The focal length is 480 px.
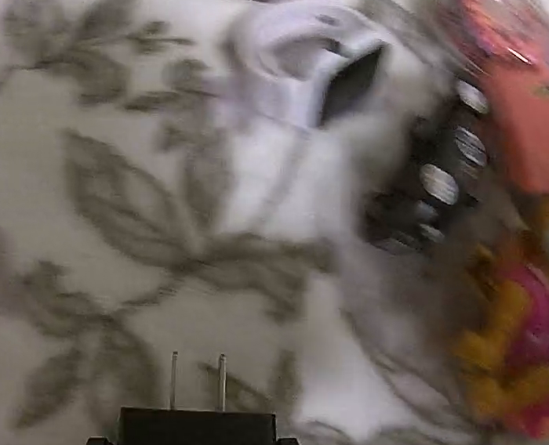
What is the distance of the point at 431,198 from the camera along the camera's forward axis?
0.13 meters

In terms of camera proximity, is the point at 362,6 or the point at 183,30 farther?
the point at 362,6

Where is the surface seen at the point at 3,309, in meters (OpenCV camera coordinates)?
(-0.081, 0.024, 0.127)

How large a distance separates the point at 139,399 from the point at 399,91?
153mm

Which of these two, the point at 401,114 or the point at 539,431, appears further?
the point at 401,114

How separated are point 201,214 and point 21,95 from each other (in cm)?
8.3

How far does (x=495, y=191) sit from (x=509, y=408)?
93 millimetres

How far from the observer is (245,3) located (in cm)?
19.5

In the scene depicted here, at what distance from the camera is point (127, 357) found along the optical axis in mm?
129

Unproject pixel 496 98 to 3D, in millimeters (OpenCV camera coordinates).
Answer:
(87, -52, 171)

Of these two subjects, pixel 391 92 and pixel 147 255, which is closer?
pixel 147 255

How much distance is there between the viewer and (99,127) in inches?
6.20

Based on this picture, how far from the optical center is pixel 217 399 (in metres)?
0.13

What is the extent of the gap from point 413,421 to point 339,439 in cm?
2.6

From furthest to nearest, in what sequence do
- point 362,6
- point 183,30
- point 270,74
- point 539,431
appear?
1. point 362,6
2. point 183,30
3. point 270,74
4. point 539,431

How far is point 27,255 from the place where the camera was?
0.442 feet

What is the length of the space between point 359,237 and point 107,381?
92mm

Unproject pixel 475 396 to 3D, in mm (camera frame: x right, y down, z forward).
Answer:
(57, 44, 118)

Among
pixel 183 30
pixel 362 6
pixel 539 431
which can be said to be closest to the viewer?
pixel 539 431

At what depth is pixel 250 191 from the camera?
158 mm

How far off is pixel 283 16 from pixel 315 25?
0.02 m

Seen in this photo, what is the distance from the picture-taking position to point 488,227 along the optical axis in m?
0.17

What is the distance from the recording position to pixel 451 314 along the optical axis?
15.6 centimetres
